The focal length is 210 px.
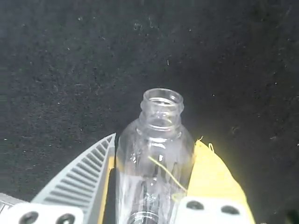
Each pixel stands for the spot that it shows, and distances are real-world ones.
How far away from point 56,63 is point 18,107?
48 millimetres

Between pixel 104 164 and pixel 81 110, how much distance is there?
2.79 inches

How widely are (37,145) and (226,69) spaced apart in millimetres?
160

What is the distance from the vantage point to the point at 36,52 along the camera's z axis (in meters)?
0.141

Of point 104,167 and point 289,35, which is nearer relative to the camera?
point 104,167

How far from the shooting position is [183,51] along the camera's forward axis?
14.5 centimetres

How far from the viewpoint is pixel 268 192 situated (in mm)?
218

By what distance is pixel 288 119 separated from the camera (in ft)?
0.575

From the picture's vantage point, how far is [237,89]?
0.525 ft

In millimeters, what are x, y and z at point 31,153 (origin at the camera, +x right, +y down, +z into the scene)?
(-94, 37, 180)

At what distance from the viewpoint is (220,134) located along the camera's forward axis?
0.588 ft

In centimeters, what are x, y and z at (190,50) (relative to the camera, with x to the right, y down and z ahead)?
(3.2, -4.0, 14.5)

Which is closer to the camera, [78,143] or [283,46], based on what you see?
[283,46]

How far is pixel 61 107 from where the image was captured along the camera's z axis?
161 millimetres

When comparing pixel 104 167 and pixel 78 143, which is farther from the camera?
pixel 78 143

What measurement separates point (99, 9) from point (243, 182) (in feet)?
0.652

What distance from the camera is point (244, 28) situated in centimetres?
14.0
